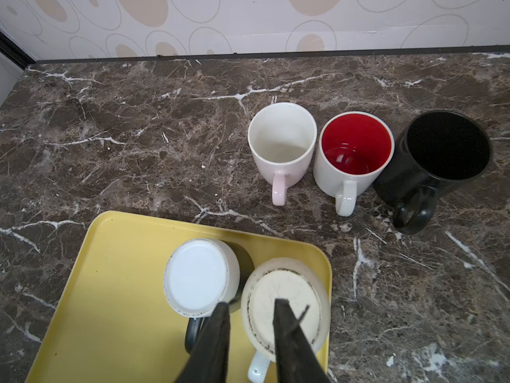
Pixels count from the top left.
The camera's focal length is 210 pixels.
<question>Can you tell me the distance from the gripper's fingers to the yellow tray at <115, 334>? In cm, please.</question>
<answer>Approx. 31.2 cm</answer>
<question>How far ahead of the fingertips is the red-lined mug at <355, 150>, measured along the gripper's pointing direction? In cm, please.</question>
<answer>Approx. 24.7 cm</answer>
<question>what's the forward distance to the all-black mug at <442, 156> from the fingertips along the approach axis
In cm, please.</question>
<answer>Approx. 19.4 cm</answer>
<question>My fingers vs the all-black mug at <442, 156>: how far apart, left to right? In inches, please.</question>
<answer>Right: 9.6 in</answer>
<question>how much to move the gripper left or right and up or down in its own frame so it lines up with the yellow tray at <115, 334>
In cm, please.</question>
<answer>Left: 18.9 cm, then down: 21.6 cm</answer>
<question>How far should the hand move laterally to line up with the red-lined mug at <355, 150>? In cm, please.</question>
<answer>Right: 15.8 cm</answer>
